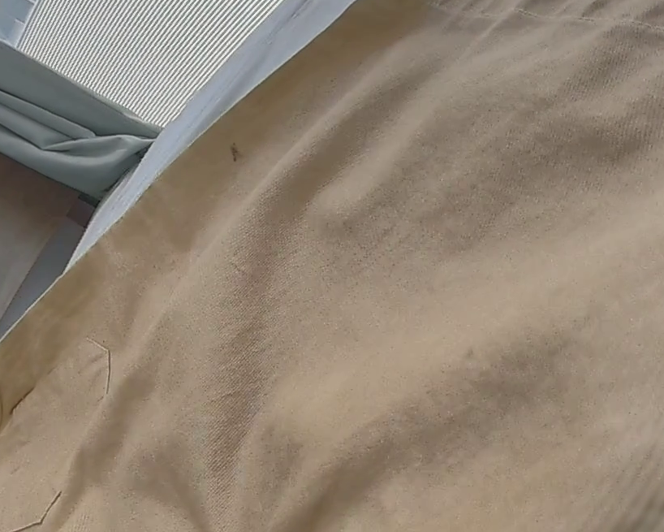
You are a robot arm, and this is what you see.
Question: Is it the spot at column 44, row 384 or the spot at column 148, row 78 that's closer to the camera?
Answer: spot at column 44, row 384

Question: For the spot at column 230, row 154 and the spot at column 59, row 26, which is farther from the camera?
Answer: spot at column 59, row 26

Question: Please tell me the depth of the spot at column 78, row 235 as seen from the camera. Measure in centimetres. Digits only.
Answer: 116.1

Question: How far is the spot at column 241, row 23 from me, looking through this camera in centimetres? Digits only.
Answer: 105.3

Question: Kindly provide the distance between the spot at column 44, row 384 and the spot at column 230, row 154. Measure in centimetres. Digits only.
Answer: 20.1

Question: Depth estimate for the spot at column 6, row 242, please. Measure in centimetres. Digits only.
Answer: 96.1

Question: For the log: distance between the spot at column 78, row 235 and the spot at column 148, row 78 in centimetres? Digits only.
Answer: 51.4

